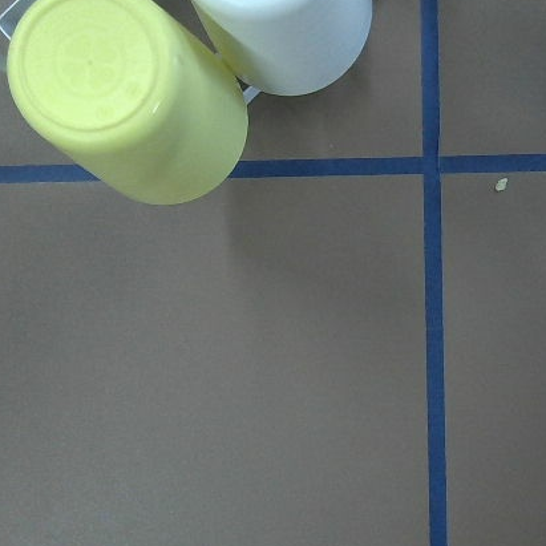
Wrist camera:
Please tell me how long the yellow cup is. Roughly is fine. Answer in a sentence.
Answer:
Judging from the image, the yellow cup is about 10 cm long.
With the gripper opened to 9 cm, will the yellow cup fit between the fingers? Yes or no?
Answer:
Yes
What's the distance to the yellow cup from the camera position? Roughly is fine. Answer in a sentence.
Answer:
Seen from the camera, the yellow cup lies at a depth of 20 cm.
